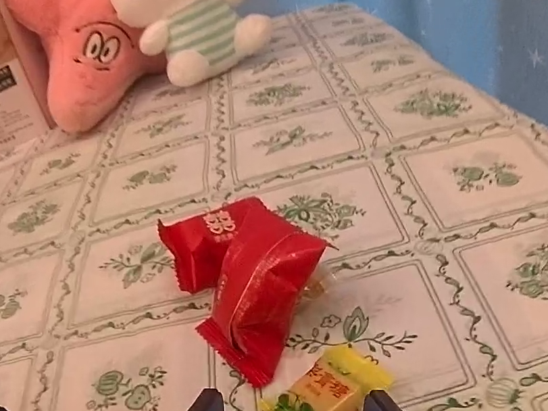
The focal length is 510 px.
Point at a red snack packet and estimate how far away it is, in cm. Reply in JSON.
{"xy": [267, 300], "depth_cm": 19.8}
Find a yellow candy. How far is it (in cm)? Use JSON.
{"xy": [324, 399], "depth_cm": 17.7}
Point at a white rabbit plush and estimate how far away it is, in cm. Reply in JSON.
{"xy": [179, 3], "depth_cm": 41.0}
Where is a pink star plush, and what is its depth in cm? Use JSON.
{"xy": [78, 63], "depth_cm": 43.6}
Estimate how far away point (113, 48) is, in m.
0.453
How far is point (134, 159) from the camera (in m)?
0.370
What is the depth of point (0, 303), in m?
0.284
